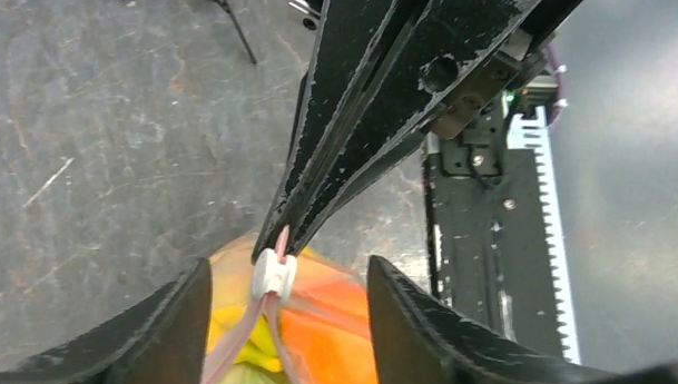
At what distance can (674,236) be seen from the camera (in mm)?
512

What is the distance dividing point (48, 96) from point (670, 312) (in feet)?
2.213

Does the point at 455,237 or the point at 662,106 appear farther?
the point at 662,106

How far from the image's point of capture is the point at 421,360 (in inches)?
3.08

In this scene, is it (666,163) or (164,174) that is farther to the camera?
(666,163)

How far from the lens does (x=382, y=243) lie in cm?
48.4

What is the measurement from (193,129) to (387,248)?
23.9 cm

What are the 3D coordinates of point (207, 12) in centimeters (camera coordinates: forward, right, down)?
(55.2, -15.4, -20.9)

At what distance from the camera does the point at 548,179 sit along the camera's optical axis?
520 mm

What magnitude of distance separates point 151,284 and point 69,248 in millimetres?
92

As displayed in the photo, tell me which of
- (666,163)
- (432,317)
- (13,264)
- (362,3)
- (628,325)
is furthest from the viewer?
(666,163)

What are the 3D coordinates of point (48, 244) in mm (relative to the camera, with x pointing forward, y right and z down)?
(452, -290, 52)

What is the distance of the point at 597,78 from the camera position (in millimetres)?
566

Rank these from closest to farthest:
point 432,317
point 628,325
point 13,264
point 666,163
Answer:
point 432,317 < point 13,264 < point 628,325 < point 666,163

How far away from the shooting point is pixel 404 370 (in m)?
0.090

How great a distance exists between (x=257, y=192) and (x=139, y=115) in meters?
0.157

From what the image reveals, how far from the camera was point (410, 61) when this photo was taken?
0.121 meters

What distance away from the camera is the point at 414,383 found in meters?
0.083

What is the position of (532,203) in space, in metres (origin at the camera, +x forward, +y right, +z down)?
(0.510, 0.196, 0.012)

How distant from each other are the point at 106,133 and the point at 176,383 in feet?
1.535

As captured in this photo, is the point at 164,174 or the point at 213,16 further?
the point at 213,16

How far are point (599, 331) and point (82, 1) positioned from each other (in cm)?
65.7

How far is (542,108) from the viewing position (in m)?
0.547
